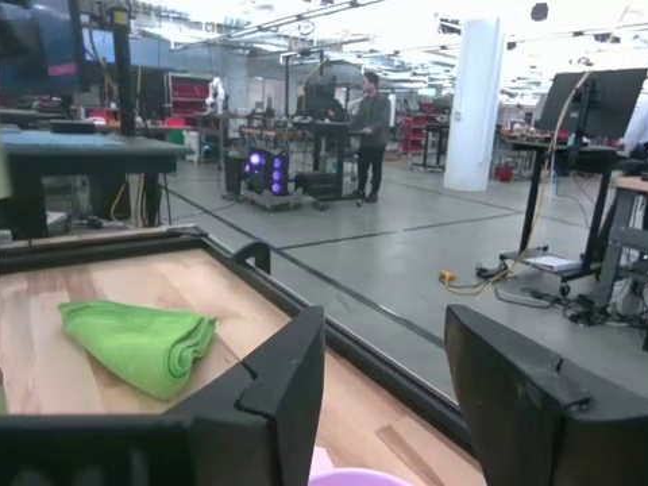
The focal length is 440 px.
How much distance lies between the spot at pixel (398,145) and the spot at pixel (139,397), point to point (metres)?
Around 6.08m.

which one is more distant the spot at pixel (154,57) or the spot at pixel (139,397)
It would be the spot at pixel (154,57).

whether the spot at pixel (398,145) is farther from the viewer than the spot at pixel (505,281)
(Y/N)
Y.

Along the viewing direction, how far away is the spot at pixel (353,230) (metres)?
The camera is 4.03m from the spot at pixel (353,230).

Where along the depth axis is the spot at pixel (519,390), counting from the camera (metres)?
Roughly 0.07m from the viewpoint.

distance from the spot at pixel (505,281) to the spot at pixel (589,377) (metres)?
The distance is about 3.22m.

